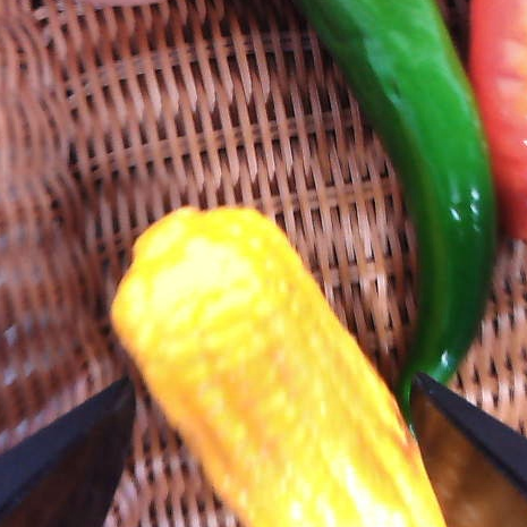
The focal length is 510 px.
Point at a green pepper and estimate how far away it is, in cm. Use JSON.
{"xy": [425, 186], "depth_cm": 13.3}
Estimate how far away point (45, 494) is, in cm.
8.4
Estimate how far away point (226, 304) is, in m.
0.104
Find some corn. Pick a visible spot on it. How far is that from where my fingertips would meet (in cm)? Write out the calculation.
Where the fingertips would meet: pixel (278, 389), depth ≈ 12.3 cm
Corn: pixel (272, 384), depth ≈ 10.7 cm
Forward = object depth − fingertip depth = 10.7 − 12.3 = -1.6 cm
Right of the fingertips ≈ -0.1 cm
Down from the fingertips ≈ -0.5 cm
Straight-line distance = √(forward² + right² + down²) = √((-1.6)² + (-0.1)² + (-0.5)²) = 1.7 cm
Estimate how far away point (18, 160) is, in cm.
13.4
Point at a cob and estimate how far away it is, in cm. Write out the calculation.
Pixel: (266, 424)
Opposite edges: (192, 453), (356, 343)
Apparent size = √((356 − 192)² + (453 − 343)²) = 197 px
Actual size ≈ 4.5 cm
Depth = focal length × actual size / apparent size = 510 × 4.5 / 197 = 11.6 cm
